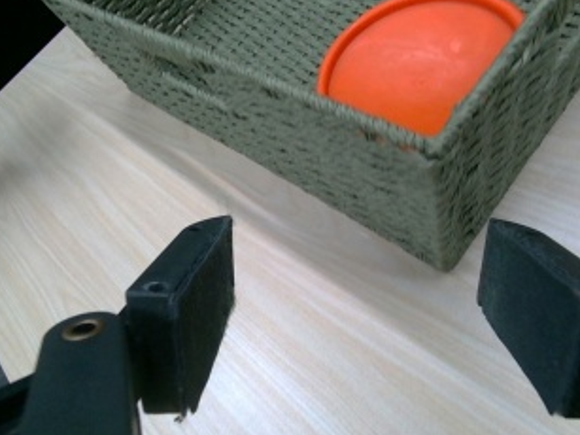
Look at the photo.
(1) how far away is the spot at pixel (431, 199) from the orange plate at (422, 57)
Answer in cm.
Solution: Just about 16.3 centimetres.
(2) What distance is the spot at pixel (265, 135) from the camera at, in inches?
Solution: Somewhere near 9.8 inches.
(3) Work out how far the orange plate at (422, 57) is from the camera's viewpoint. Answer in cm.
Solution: Maybe 28.4 centimetres.
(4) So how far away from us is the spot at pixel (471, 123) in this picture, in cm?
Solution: Roughly 14.6 centimetres from the viewpoint.
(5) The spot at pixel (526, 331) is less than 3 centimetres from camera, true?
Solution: No
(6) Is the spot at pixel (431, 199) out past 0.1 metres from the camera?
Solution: Yes
